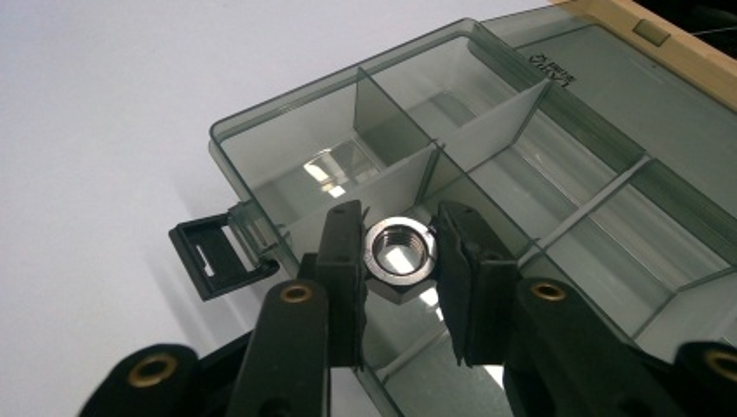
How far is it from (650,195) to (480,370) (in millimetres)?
93

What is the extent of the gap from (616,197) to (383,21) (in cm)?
16.6

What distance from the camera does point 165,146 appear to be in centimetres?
17.6

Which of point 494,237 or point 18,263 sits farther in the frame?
point 18,263

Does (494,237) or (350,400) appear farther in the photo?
(350,400)

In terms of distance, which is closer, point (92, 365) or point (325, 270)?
point (325, 270)

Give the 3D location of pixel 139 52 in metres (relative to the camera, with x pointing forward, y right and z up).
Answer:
(0.206, -0.126, 0.086)

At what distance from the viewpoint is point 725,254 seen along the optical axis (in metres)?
0.133

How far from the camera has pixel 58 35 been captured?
0.208m

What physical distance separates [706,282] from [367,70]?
15.5 centimetres

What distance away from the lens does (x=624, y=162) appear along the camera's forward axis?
145mm

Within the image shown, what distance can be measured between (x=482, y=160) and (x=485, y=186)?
1.3 cm

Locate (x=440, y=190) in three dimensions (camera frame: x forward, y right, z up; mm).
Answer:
(148, 28, 7)

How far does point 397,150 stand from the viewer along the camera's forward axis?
159 mm

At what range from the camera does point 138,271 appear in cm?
14.6

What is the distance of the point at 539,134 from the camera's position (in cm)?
18.0

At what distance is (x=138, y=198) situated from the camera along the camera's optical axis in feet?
0.531

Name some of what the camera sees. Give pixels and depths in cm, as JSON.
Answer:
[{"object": "box", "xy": [610, 79], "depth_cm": 21.7}]
